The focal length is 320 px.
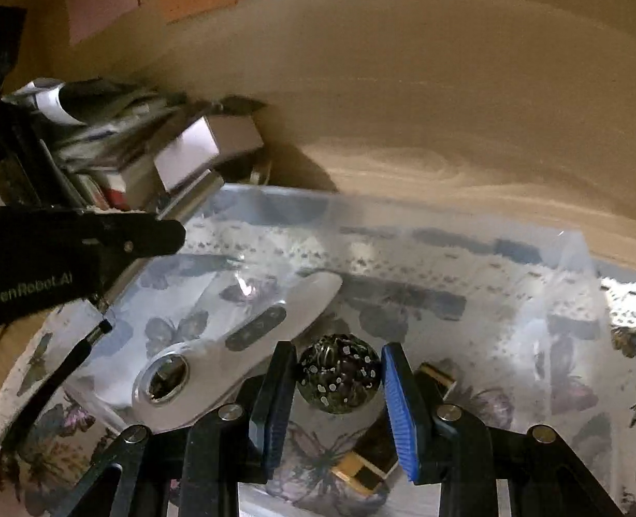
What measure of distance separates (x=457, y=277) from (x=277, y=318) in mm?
125

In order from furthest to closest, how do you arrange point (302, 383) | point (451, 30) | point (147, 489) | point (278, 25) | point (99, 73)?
point (99, 73)
point (278, 25)
point (451, 30)
point (302, 383)
point (147, 489)

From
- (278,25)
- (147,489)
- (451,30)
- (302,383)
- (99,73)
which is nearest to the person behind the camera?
(147,489)

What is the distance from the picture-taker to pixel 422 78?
7.93 inches

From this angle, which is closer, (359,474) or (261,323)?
(359,474)

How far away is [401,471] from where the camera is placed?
0.425 ft

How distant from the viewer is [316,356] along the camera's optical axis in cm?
10.7

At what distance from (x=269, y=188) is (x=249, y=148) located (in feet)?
0.295

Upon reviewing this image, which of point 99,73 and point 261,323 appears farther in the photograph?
point 99,73

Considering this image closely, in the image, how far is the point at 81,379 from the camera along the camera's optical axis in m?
0.181

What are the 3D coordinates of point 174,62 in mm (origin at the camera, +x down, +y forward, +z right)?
(-194, 251, -143)

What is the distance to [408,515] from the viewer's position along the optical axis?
112mm

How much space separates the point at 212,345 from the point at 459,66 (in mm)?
245

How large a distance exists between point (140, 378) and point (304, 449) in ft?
0.310

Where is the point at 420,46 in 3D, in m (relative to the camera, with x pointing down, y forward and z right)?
(-0.153, 0.185, 0.070)

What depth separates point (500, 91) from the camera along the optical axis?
18.3 centimetres

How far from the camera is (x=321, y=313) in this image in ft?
0.682

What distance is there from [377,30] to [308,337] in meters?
0.220

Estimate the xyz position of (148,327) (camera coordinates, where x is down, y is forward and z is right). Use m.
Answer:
(0.049, 0.213, -0.127)

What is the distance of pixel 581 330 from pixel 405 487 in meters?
0.159

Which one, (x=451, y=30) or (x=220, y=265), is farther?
(x=220, y=265)

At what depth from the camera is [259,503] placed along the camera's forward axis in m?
0.124

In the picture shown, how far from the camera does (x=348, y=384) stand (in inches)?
3.94
